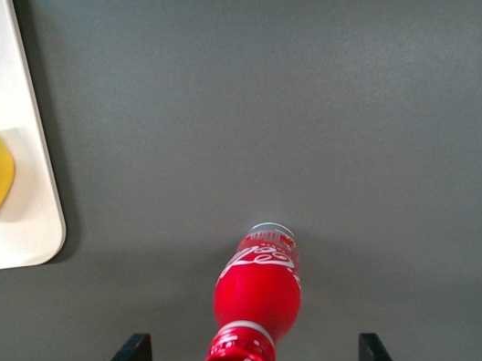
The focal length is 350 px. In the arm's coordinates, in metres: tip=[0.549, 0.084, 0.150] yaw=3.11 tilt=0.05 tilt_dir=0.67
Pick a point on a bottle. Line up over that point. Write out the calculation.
Bottle: at (256, 292)
Spot straight below the gripper: (251, 339)
Offset right in the picture ~ 0.001 m
Offset up in the picture ~ 0.018 m
Picture right, in the arm's axes = (cos(yaw), sin(yaw)) = (cos(3.11), sin(3.11)) = (-1.000, 0.032)
Picture up, in the arm's axes = (-sin(yaw), cos(yaw)) = (-0.032, -1.000)
Move = offset right * picture right + offset up * picture up = 0.001 * (-1.000, 0.032) + 0.018 * (-0.032, -1.000) = (-0.002, -0.018) m
New position = tip + move = (0.549, 0.084) + (-0.002, -0.018) = (0.547, 0.066) m
Distance to move = sqrt((-0.002)**2 + (-0.018)**2) = 0.018 m
Lined up before the move (within 0.02 m)? 0.018 < 0.02, so yes
